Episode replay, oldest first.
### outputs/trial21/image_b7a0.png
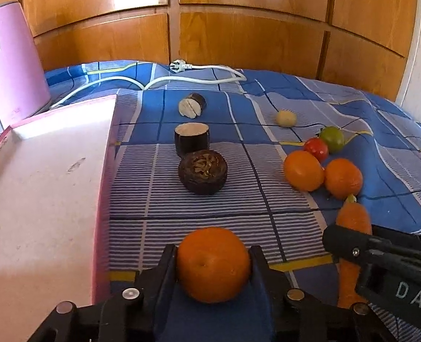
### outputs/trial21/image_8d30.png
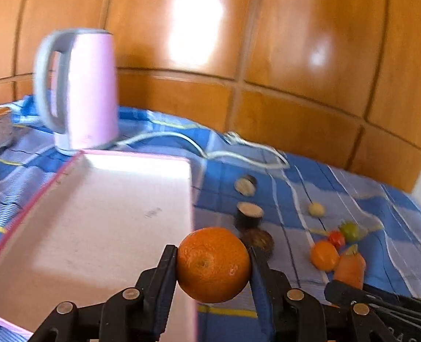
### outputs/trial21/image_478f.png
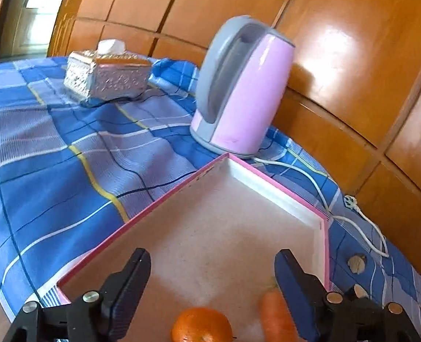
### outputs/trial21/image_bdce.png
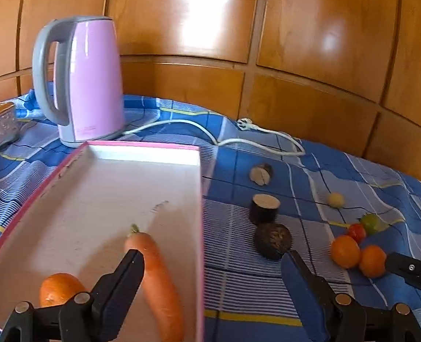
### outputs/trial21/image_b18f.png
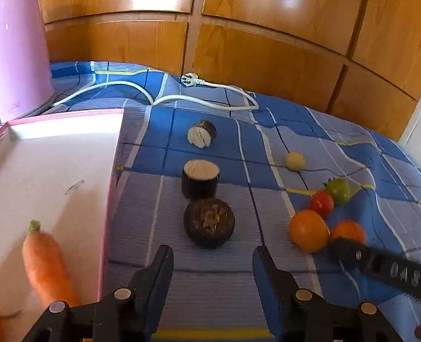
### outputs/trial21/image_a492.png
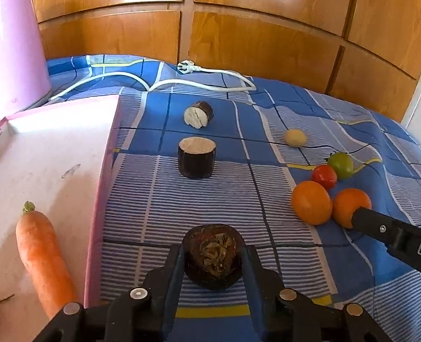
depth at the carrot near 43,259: 3.6 in.
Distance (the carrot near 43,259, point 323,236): 7.9 in.
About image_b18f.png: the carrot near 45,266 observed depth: 3.8 in.
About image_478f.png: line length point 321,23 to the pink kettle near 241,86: 13.2 in.
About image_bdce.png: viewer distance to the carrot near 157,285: 5.5 in.
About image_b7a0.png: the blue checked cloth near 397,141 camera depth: 12.1 in.
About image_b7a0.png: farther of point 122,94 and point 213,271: Point 122,94.
